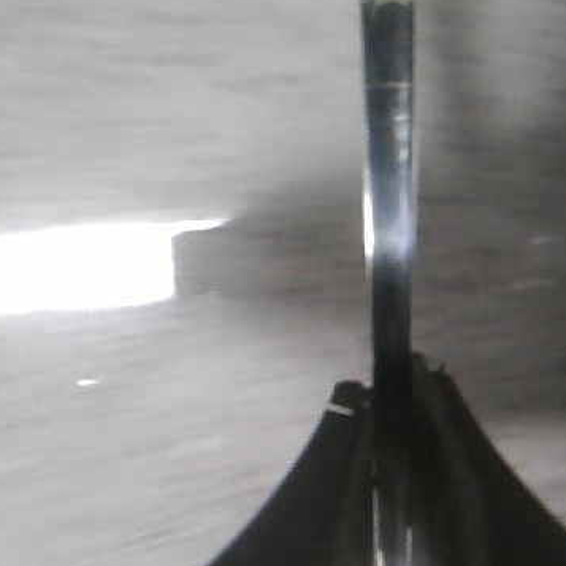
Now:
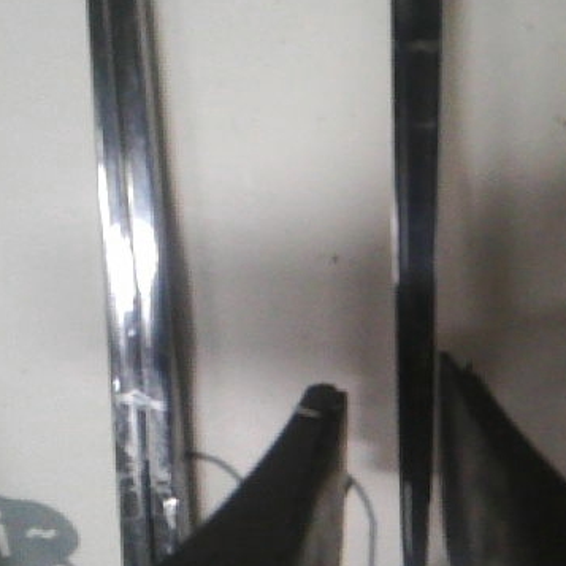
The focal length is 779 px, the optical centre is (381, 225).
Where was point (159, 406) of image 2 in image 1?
out of view
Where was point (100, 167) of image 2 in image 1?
out of view
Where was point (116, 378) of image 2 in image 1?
out of view
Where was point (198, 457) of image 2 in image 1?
out of view
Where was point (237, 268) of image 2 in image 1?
out of view
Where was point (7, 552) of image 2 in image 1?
out of view
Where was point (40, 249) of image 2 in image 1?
out of view
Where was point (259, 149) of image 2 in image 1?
out of view
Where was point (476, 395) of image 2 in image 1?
on the gripper
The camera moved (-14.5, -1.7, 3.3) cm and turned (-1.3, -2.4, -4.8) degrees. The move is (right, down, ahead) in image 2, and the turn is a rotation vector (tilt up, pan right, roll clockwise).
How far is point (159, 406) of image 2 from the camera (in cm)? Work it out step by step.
Same point in image 1: out of view, so can't triangulate
Depth by eye ~ 14.2 cm
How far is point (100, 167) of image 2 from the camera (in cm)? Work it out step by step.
Same point in image 1: out of view, so can't triangulate
Depth by eye ~ 13.3 cm
